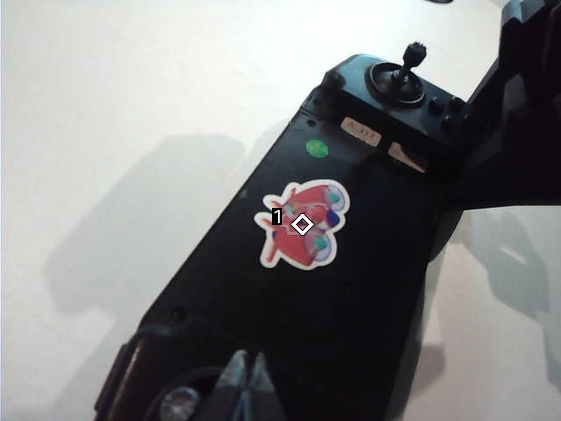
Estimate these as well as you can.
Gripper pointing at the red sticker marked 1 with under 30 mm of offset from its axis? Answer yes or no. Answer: yes
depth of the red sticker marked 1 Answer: I'd say 152 mm.
